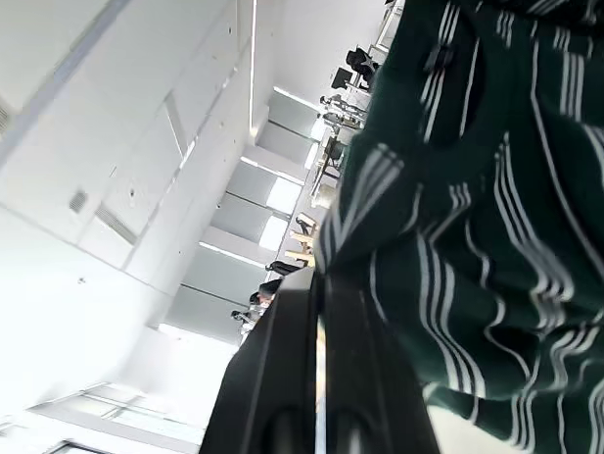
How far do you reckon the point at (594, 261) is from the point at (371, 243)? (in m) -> 0.124 metres
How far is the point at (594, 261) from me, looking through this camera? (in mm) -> 141 millimetres
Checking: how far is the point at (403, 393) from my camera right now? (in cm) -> 5.3 centimetres
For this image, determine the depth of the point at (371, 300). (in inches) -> 2.9 inches
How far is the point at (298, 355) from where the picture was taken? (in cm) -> 6.1 centimetres
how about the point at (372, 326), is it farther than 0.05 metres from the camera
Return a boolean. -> true
